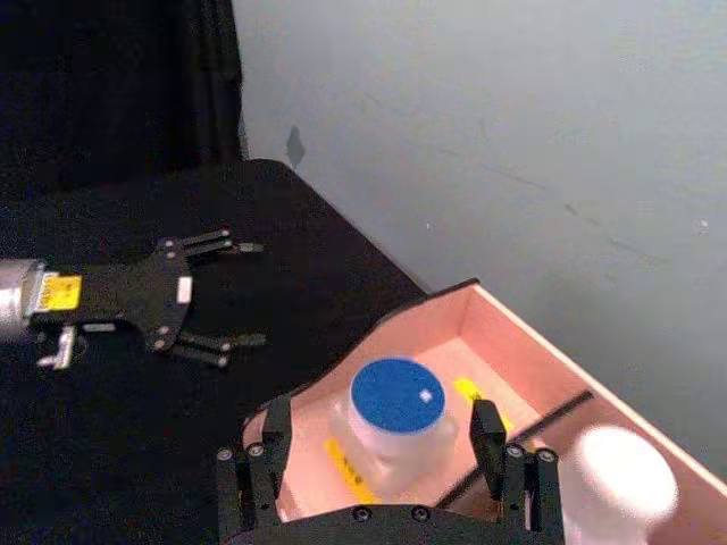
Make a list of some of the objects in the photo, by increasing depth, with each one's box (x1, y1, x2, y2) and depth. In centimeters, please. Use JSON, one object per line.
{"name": "white bottle", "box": [559, 426, 678, 545], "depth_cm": 15.6}
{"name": "white bottle", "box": [331, 359, 458, 501], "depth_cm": 22.9}
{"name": "pink box", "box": [277, 283, 727, 545], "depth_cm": 35.9}
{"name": "black curtain", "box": [0, 0, 242, 200], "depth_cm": 75.7}

